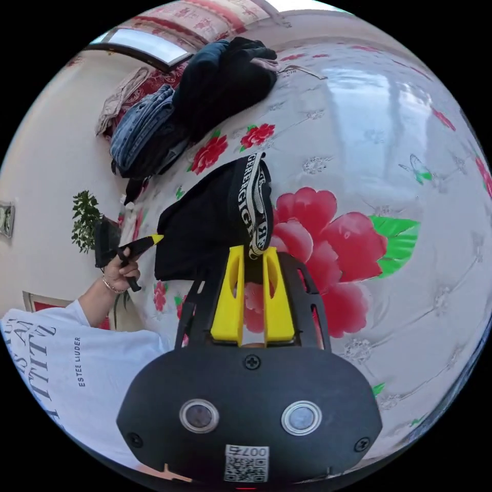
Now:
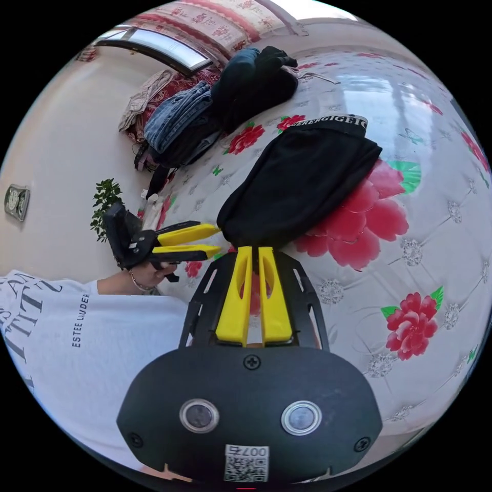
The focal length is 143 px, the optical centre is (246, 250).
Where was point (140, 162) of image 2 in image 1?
[116, 168]
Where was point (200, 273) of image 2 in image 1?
[165, 310]
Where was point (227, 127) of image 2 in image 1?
[193, 136]
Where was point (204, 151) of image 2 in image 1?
[173, 161]
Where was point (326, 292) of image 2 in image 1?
hidden
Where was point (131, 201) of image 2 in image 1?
[111, 207]
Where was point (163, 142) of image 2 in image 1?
[126, 158]
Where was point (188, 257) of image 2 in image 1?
moved
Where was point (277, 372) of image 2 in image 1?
on the gripper
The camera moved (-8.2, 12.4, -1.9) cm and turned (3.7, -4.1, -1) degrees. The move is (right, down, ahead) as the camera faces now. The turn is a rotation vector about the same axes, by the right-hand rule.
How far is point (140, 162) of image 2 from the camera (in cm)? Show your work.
Same point in image 1: (116, 168)
Lens distortion: too large to triangulate
Depth by eye ≈ 104.0 cm
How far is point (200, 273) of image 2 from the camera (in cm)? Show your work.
Same point in image 1: (165, 310)
Lens distortion: too large to triangulate
Depth by eye ≈ 36.7 cm
